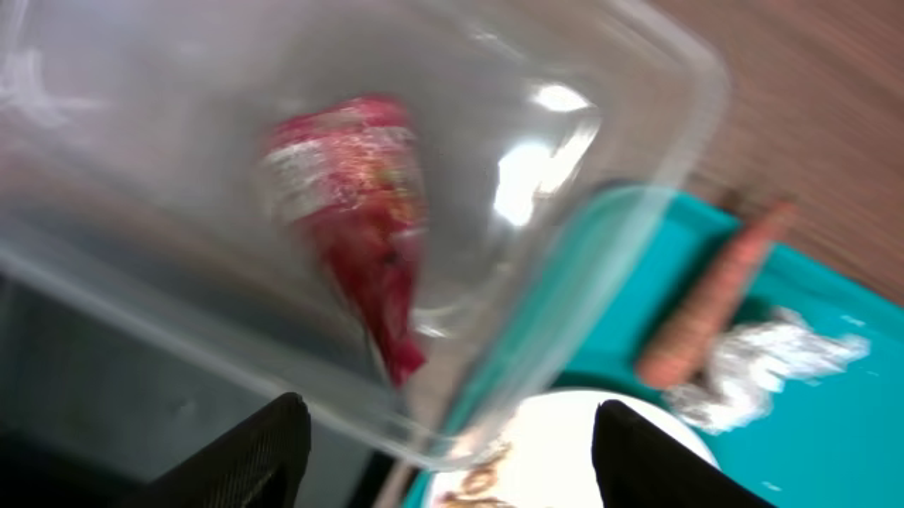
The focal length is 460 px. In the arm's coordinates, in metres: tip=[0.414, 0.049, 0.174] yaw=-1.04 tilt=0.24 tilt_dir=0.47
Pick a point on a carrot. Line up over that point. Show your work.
Carrot: at (675, 352)
Spot straight below the gripper: (447, 250)
Offset right in the image ≈ 0.127 m
Offset up in the image ≈ -0.052 m
Image right, in the arm's axes = (cos(yaw), sin(yaw)) = (cos(-1.04), sin(-1.04)) = (0.506, -0.862)
Image up, in the arm's axes = (-sin(yaw), cos(yaw)) = (0.862, 0.506)
Move = offset right · image right + offset up · image up = 0.127 · (0.506, -0.862) + (-0.052) · (0.862, 0.506) = (0.019, -0.136) m
Target = tip + move = (0.414, 0.049) + (0.019, -0.136) = (0.433, -0.087) m
Length of the move = √(0.019² + (-0.136)²) = 0.137 m
Lined up to begin with (within 0.02 m)? 0.137 ≥ 0.02, so no
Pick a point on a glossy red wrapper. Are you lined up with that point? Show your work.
Glossy red wrapper: at (343, 195)
Spot straight below the gripper: (447, 250)
Offset right in the image ≈ -0.048 m
Offset up in the image ≈ 0.035 m
Image right, in the arm's axes = (cos(yaw), sin(yaw)) = (cos(-1.04), sin(-1.04)) = (0.506, -0.862)
Image up, in the arm's axes = (-sin(yaw), cos(yaw)) = (0.862, 0.506)
Move = offset right · image right + offset up · image up = -0.048 · (0.506, -0.862) + 0.035 · (0.862, 0.506) = (0.006, 0.059) m
Target = tip + move = (0.414, 0.049) + (0.006, 0.059) = (0.420, 0.108) m
Length of the move = √(0.006² + 0.059²) = 0.059 m
Lined up (within 0.02 m)? 0.059 ≥ 0.02, so no
